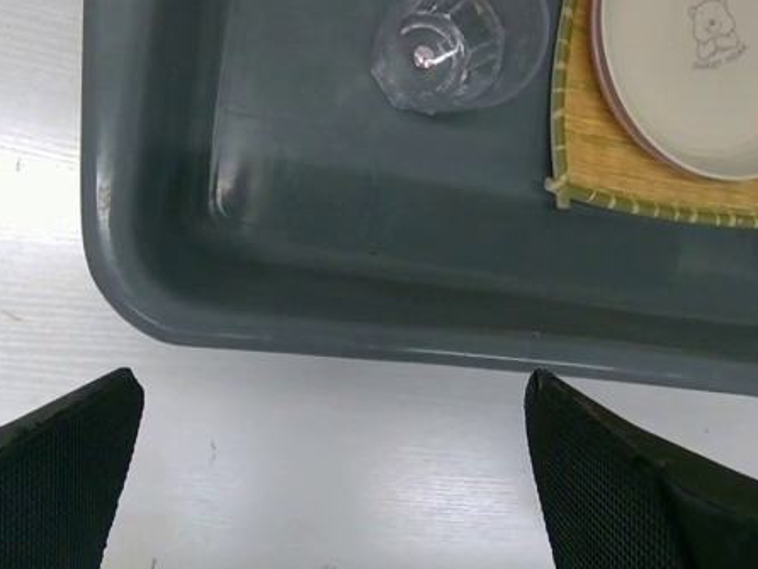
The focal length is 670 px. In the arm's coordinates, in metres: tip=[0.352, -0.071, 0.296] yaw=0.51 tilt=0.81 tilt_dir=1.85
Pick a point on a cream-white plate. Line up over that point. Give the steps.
Cream-white plate: pixel (735, 16)
Where the gripper would land: (267, 311)
Offset right in the picture ≈ 0.318 m
Offset up in the picture ≈ 0.179 m
Picture right, in the arm's axes = (cos(yaw), sin(yaw)) = (cos(0.51), sin(0.51)) = (0.873, 0.488)
Picture up, in the arm's axes = (-sin(yaw), cos(yaw)) = (-0.488, 0.873)
Move = offset right * picture right + offset up * picture up = 0.318 * (0.873, 0.488) + 0.179 * (-0.488, 0.873) = (0.190, 0.311) m
Goal = tip + move = (0.352, -0.071) + (0.190, 0.311) = (0.542, 0.240) m
Distance to move = sqrt(0.190^2 + 0.311^2) = 0.364 m
Already lined up (within 0.02 m)? 0.364 >= 0.02, so no
